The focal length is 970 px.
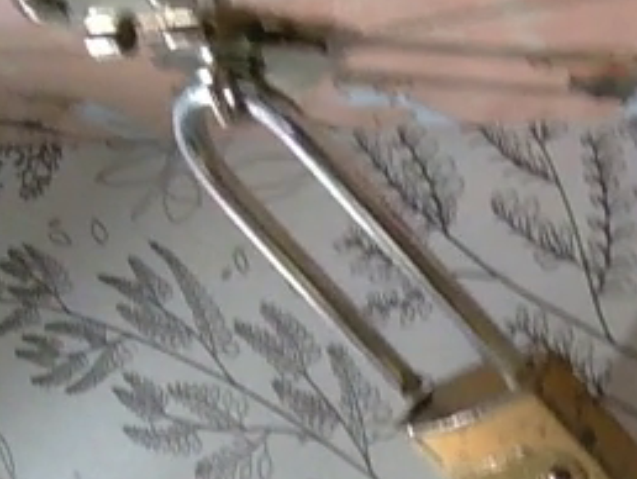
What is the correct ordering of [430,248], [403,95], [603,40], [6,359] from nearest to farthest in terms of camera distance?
[603,40], [403,95], [430,248], [6,359]

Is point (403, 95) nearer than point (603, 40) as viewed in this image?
No

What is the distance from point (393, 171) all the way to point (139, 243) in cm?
5.6

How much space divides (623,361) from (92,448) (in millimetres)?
105

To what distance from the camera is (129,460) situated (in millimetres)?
189

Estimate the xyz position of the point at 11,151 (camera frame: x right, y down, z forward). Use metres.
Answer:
(-0.064, -0.018, 0.214)

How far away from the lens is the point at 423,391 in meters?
0.14

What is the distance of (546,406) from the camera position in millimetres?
119

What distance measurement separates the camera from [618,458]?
0.12 m

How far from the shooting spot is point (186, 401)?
18.3 centimetres

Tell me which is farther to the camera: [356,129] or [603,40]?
[356,129]

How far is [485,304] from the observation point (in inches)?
6.09

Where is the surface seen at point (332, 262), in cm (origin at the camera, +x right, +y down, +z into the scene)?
(0.3, 0.4, 17.1)

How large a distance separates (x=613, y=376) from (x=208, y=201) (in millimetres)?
83

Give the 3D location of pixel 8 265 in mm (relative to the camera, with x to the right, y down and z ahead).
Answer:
(-63, 5, 211)

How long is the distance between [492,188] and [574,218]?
0.01 m

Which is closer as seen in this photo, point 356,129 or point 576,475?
point 576,475

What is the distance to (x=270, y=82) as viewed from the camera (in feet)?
0.38

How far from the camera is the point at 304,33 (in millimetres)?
108

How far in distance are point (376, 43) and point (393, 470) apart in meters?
0.08

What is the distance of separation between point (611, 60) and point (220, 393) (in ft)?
0.33

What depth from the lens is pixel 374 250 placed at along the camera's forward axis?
166 millimetres

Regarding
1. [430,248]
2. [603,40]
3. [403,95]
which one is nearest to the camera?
[603,40]
